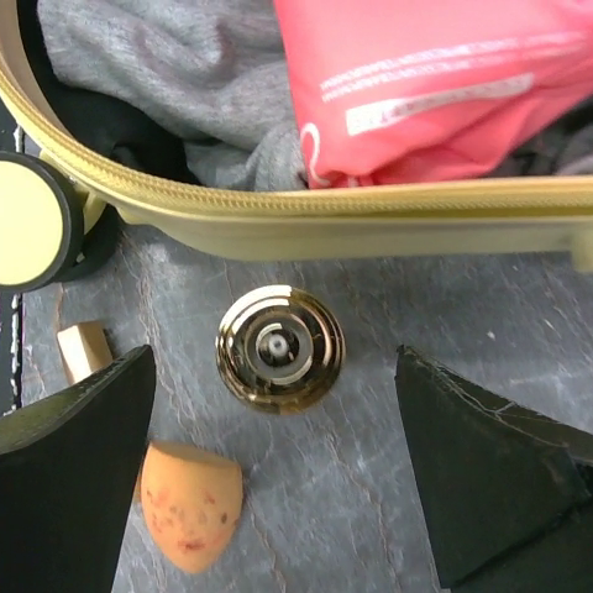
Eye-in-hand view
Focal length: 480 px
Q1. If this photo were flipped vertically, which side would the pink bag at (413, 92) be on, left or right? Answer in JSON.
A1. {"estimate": "right"}

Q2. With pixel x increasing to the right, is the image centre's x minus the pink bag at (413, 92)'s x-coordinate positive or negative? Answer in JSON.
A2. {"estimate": "negative"}

